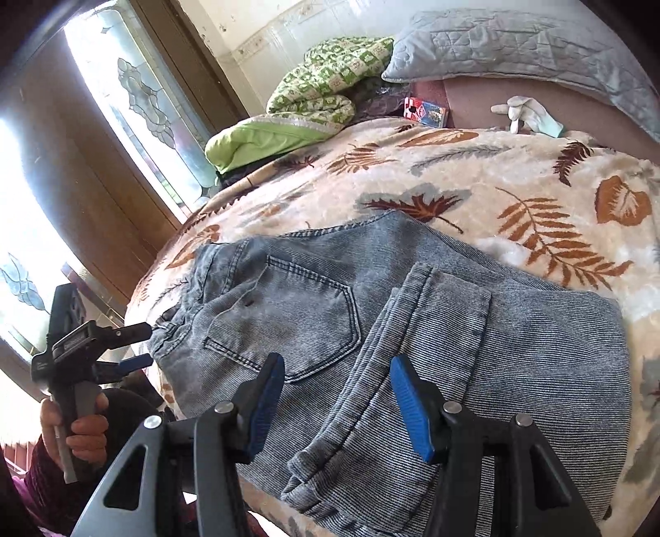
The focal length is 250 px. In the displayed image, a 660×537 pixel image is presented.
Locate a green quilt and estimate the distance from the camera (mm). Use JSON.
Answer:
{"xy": [325, 86], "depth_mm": 499}

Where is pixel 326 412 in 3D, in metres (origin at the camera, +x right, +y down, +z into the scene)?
(-0.005, 0.078, 0.151)

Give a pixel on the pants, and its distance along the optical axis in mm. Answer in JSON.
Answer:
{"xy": [412, 330], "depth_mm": 154}

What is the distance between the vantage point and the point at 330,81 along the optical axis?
19.25 inches

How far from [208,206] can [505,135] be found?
0.709 m

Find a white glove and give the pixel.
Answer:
(524, 111)

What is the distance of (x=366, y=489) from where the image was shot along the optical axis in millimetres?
99

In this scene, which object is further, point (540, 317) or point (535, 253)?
point (535, 253)

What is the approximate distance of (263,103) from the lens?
1.010 m

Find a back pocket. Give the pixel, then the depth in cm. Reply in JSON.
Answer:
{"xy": [297, 313], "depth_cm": 21.5}

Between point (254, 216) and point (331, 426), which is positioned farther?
point (254, 216)

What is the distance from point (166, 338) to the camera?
0.236m

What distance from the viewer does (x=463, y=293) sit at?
0.160m

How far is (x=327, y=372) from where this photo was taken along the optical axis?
0.172 m

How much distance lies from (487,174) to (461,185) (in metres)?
0.053

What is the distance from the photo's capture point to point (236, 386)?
0.176 m

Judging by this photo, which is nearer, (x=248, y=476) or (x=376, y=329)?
(x=248, y=476)

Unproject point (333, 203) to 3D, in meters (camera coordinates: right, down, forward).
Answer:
(-0.003, -0.128, 0.358)

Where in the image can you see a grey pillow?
(515, 45)

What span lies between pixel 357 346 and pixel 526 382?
11.9 centimetres

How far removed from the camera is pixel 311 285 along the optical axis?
23.4cm

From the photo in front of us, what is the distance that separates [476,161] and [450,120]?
259 millimetres
